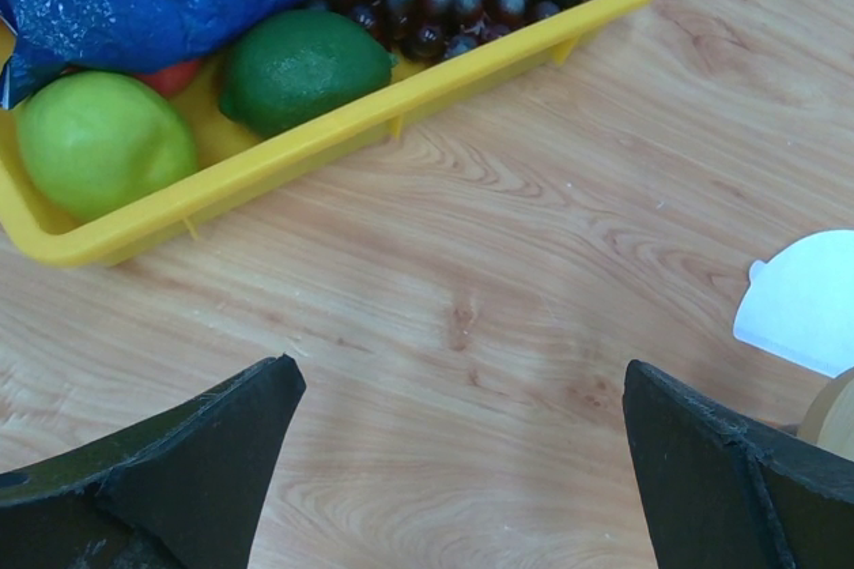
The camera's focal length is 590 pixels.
Q: you're the gripper. is the green fruit less than 30 cm from your fingertips?
A: Yes.
Q: Is the fingertip distance to the yellow tray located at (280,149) shorter than 40 cm?
A: Yes.
